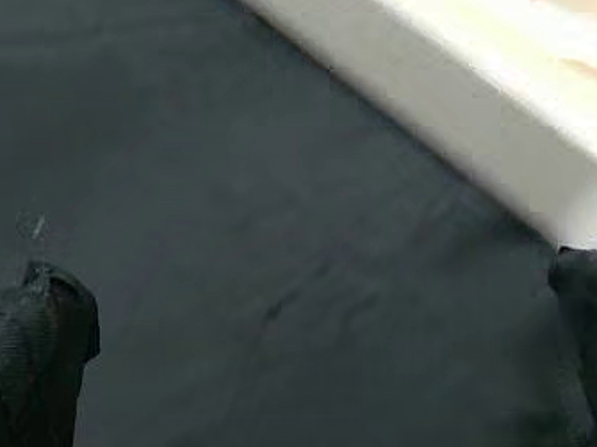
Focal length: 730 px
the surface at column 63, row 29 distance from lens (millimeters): 255
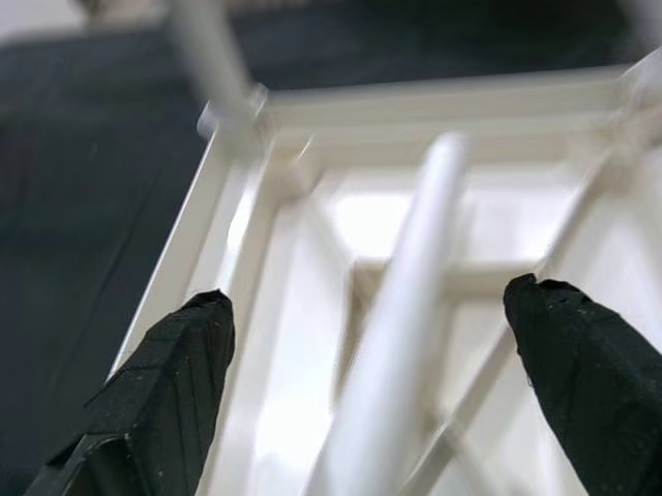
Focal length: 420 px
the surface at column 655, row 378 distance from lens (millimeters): 62
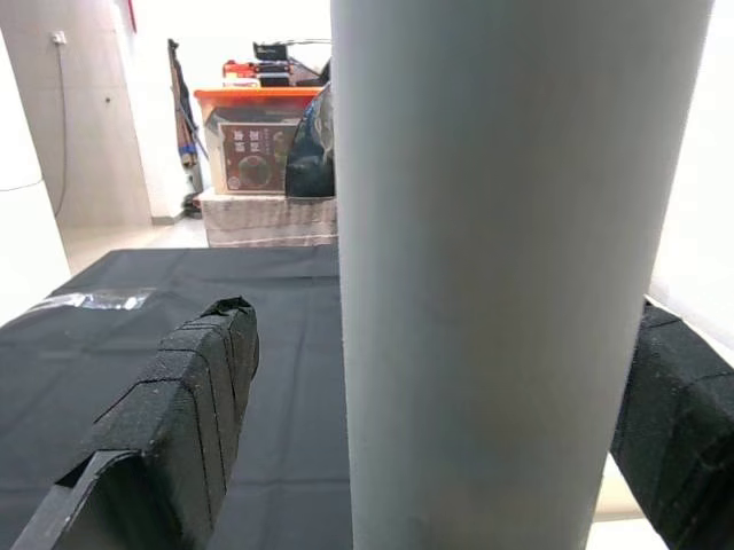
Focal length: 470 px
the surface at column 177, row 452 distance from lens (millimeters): 64
